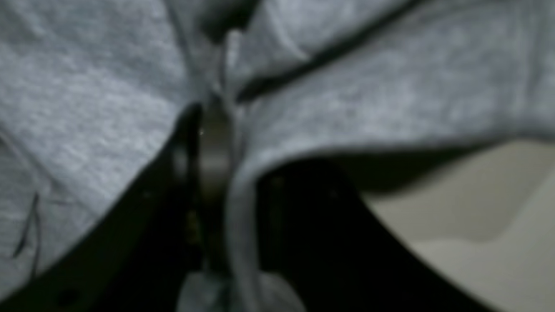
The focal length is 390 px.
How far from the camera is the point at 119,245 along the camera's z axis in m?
0.065

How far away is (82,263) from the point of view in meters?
0.061

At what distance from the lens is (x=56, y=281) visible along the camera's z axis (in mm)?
57

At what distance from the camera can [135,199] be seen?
77 millimetres

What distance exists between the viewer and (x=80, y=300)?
2.09 inches
